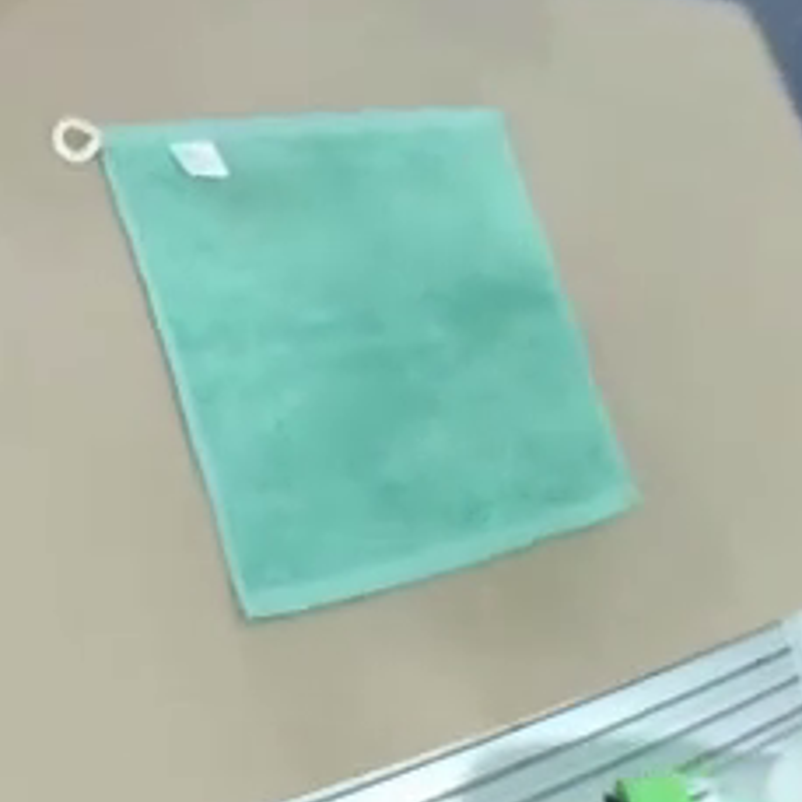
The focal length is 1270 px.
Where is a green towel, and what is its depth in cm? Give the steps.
Position in the image: (397, 422)
Endpoints: (303, 116), (443, 568)
Apparent span = sqrt((443 - 303)^2 + (568 - 116)^2) = 473 px
Actual span: about 33.5 cm
Distance = focal length * actual span / apparent span = 1270 * 33.5 / 473 = 89.9 cm
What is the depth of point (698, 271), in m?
1.039
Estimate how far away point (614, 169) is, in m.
1.027
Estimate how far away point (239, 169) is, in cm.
85.3
